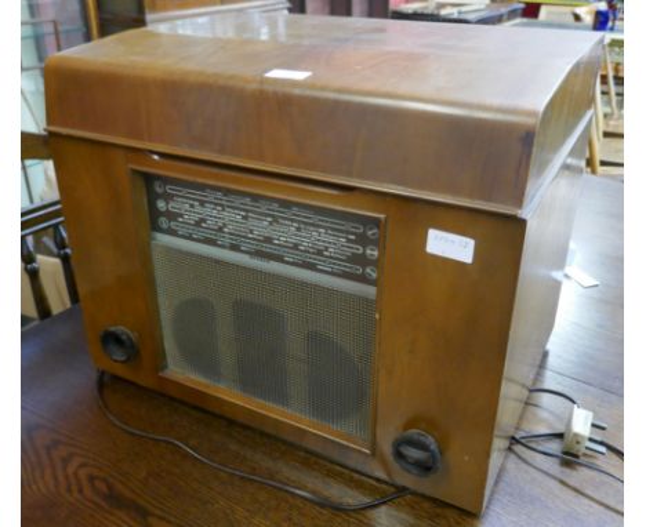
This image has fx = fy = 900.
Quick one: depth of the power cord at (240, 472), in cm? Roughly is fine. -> About 94 centimetres from the camera.
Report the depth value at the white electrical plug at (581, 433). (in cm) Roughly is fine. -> The white electrical plug at (581, 433) sits about 95 centimetres away.
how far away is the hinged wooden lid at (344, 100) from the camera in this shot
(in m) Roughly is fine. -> 0.77 metres or so.
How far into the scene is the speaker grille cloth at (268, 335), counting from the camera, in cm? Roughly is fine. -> Its depth is about 93 centimetres.
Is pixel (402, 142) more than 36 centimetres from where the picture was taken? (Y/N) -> Y
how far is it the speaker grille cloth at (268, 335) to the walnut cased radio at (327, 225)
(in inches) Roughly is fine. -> About 6 inches, straight-line.
